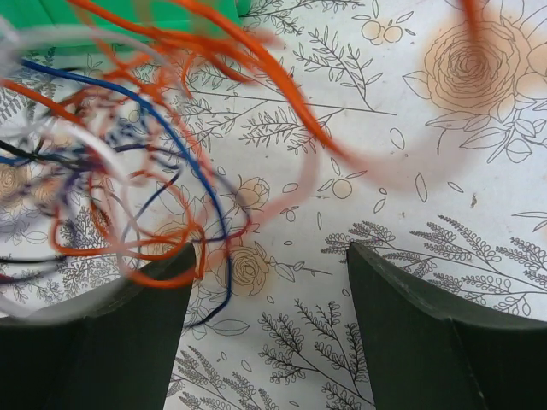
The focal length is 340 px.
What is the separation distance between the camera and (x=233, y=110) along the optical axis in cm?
18.0

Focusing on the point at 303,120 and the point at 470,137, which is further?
the point at 303,120

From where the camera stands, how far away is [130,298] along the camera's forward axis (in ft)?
0.28

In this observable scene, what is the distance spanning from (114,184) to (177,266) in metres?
0.10

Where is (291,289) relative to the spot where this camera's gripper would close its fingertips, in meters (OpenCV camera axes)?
(0.010, 0.021, 0.016)

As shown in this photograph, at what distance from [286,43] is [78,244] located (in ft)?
0.57

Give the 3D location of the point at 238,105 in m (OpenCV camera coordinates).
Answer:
(-0.019, -0.055, 0.179)

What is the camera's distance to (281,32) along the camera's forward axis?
0.17m

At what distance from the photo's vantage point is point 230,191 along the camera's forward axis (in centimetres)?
17.8

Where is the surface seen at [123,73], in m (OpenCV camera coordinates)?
(-0.093, -0.083, 0.205)

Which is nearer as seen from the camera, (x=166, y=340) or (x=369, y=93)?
(x=166, y=340)

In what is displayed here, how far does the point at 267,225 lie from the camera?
0.17 metres

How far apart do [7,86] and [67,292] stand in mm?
157

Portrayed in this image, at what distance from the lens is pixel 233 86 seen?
0.18 metres

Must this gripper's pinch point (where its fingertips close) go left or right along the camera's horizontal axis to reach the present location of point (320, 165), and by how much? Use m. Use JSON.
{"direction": "right", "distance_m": 0.024}

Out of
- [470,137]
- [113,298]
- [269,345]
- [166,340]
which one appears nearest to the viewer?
[113,298]

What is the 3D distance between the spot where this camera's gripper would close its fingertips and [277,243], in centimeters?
1.9

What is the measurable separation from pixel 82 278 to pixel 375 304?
18.2 cm

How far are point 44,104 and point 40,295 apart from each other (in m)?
0.13

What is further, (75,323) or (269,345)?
(269,345)

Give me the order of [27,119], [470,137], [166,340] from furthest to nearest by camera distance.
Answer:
[27,119] → [470,137] → [166,340]

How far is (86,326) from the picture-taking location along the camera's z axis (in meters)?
0.07

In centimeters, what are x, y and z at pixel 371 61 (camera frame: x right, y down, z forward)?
(4.6, -7.0, 15.8)

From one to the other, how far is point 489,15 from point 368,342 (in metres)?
0.15

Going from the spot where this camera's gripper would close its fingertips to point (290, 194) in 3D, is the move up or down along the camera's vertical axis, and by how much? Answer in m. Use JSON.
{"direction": "up", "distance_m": 0.026}

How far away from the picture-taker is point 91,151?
20.8 centimetres

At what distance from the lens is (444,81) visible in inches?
5.81
